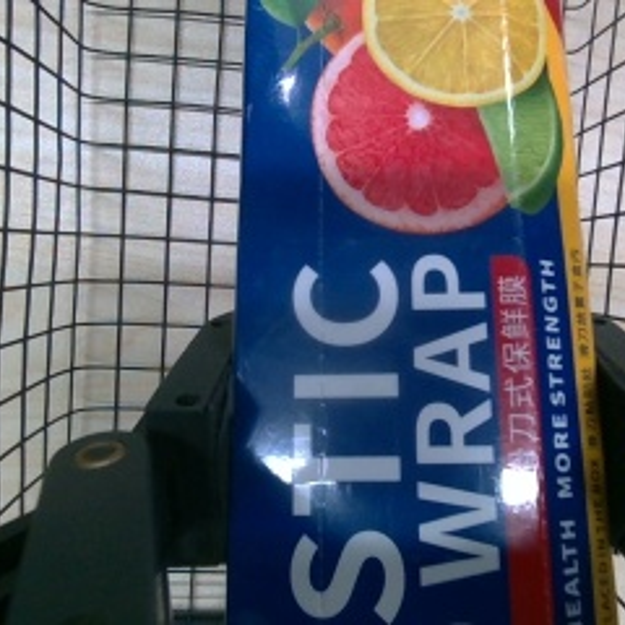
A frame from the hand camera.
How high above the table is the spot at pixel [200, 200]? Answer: 0 mm
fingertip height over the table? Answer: 67 mm
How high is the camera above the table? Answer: 177 mm
